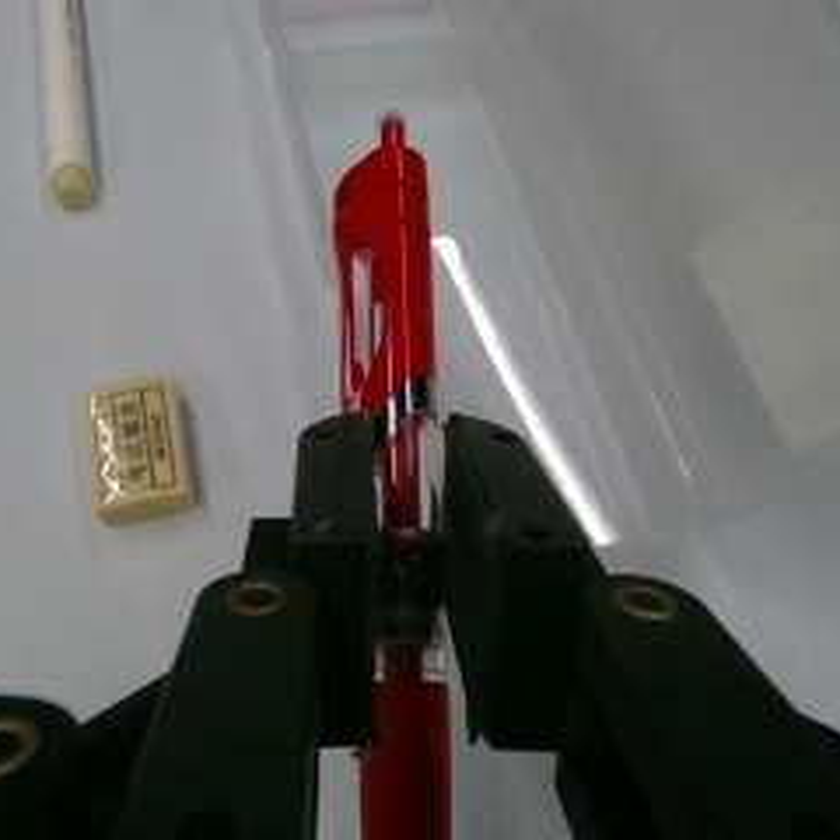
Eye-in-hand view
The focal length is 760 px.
Prompt: If I poke the left side of the white pen at x=64, y=47, as seen in the image, does it move closer to the red pen at x=383, y=229?
[A] yes [B] no
Response: A

Prompt: Suppose you list the objects from nearest to farthest relative to the camera. Is the cream eraser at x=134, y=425 listed earlier than the red pen at x=383, y=229?
[A] yes [B] no
Response: B

Prompt: Suppose the white pen at x=64, y=47 leans over sideways onto the red pen at x=383, y=229. Which side of the white pen at x=64, y=47 should be propped, left or right, camera's view?
[A] left [B] right
Response: B

Prompt: If the cream eraser were pushed sideways toward the image's nearest edge, would it go left or right?
[A] right [B] left
Response: B

Prompt: Should a centred tool travel away from or towards the left side of the frame to grab the cream eraser?
[A] towards [B] away from
Response: A

Prompt: If y coordinates were measured upward from the bottom edge of the photo, which of the cream eraser or the white pen at x=64, y=47 would have the larger y?
[A] the white pen [B] the cream eraser
Response: A

